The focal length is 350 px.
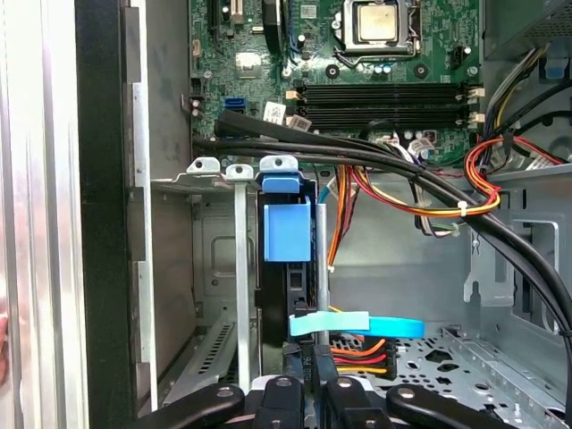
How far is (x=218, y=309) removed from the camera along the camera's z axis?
31.6 centimetres

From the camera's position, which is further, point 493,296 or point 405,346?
point 405,346

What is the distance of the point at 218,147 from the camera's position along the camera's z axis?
0.826 feet

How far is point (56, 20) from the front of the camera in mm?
314

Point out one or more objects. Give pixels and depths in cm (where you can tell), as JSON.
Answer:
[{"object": "light blue cable", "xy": [357, 326]}, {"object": "disk", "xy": [288, 296], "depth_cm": 16.6}, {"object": "motherboard", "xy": [357, 54], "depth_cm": 29.4}]

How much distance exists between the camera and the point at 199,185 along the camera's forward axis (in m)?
0.20

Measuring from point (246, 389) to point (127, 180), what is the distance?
0.11 m

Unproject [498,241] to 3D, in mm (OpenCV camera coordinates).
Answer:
(130, 14, 215)

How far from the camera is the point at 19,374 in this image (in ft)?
1.07

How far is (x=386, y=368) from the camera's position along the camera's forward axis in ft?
0.57

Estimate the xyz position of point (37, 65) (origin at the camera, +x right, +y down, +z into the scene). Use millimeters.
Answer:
(-225, -138, 315)

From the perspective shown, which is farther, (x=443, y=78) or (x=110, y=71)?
(x=443, y=78)

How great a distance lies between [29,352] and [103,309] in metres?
0.26

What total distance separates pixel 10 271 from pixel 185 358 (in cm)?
20.4

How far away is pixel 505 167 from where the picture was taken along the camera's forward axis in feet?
0.99

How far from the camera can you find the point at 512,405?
0.20 metres

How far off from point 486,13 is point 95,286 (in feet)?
1.17

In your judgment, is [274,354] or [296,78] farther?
[296,78]
